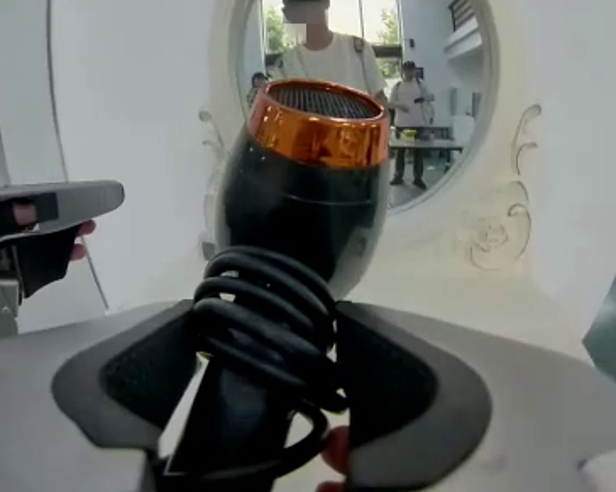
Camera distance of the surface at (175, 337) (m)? About 0.092 m.
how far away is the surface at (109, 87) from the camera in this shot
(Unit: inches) About 19.9 in.
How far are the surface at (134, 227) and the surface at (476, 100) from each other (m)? About 0.980 m.
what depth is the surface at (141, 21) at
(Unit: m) About 0.374 m.
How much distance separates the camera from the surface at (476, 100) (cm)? About 35.4 cm.
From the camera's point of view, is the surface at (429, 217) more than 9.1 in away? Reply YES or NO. YES.
